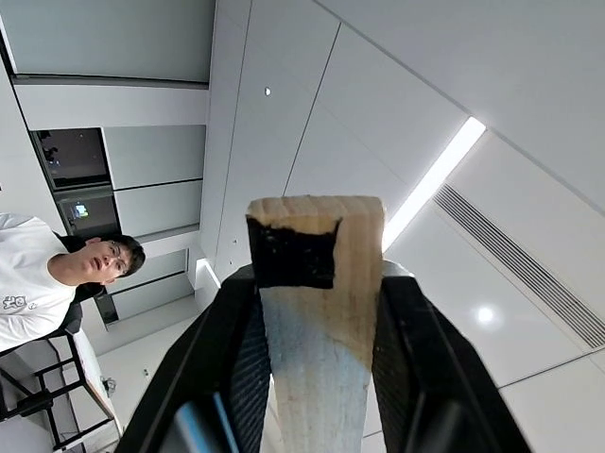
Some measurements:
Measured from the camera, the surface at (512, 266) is 149.6 centimeters away.
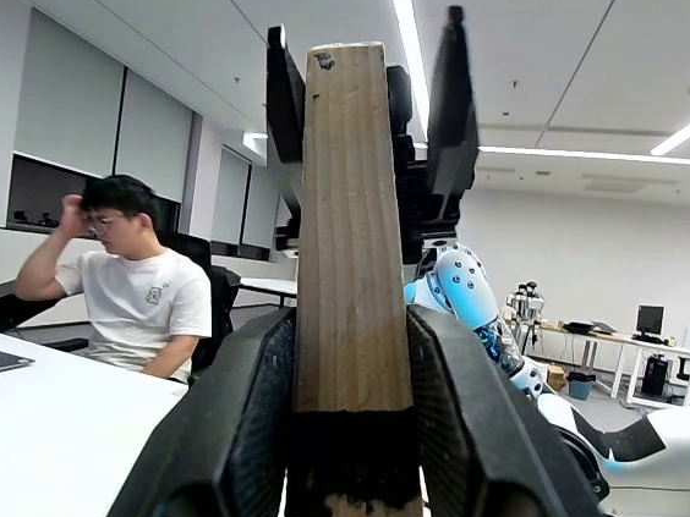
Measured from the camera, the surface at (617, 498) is 28.3 centimeters away.
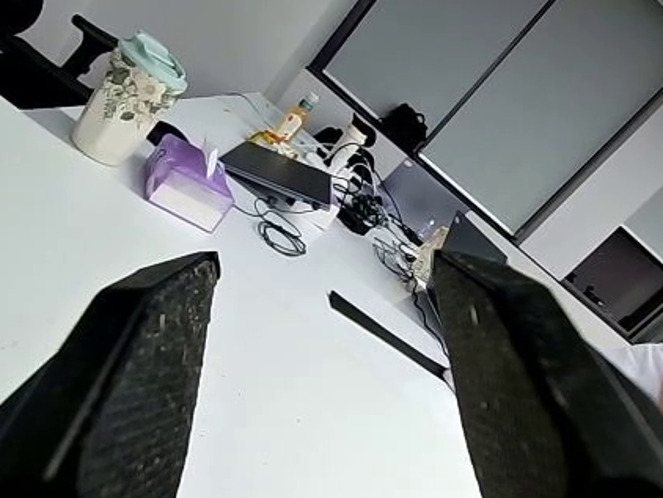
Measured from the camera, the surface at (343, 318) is 73.3 centimeters away.
